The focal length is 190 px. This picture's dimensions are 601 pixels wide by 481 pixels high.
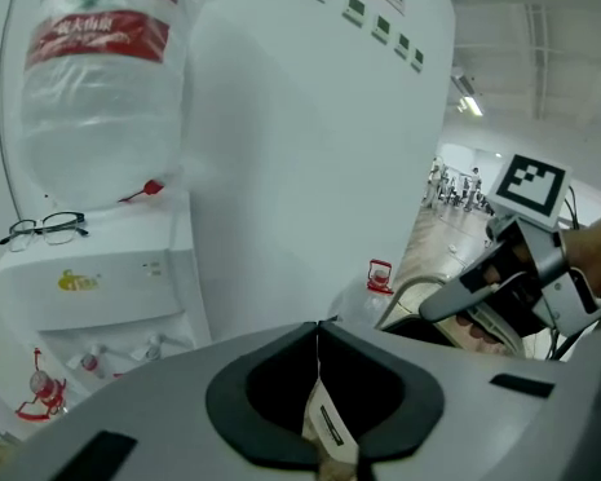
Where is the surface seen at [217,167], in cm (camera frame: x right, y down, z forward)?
(-19.1, -16.5, 41.6)

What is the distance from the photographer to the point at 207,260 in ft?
1.655

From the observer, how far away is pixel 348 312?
807mm

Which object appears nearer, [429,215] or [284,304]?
[284,304]

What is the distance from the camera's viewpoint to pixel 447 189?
4.173m

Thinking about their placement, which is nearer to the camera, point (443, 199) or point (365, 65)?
point (365, 65)

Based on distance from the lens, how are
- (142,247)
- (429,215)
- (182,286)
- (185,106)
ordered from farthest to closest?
(429,215) > (185,106) > (182,286) > (142,247)

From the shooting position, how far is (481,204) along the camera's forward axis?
3.734m

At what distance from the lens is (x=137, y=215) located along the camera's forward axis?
0.724 feet

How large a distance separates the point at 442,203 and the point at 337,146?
5328 millimetres

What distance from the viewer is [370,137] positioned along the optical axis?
23.34 inches

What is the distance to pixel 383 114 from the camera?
57.1 cm

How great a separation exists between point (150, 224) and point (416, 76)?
97.8 cm

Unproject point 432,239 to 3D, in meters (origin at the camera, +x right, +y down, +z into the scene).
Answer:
(1.803, 0.002, 2.332)

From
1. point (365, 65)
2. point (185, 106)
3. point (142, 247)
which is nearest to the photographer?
point (142, 247)

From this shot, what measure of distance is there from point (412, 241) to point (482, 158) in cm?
388.5

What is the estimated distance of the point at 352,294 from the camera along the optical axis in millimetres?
799

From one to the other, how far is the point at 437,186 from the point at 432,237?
2.412 meters

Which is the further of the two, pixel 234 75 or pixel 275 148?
pixel 275 148

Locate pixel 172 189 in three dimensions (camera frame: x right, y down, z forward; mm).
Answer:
(-207, -80, 282)

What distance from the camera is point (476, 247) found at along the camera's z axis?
226.4 cm

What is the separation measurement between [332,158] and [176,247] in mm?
497

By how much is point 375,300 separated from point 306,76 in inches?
31.36
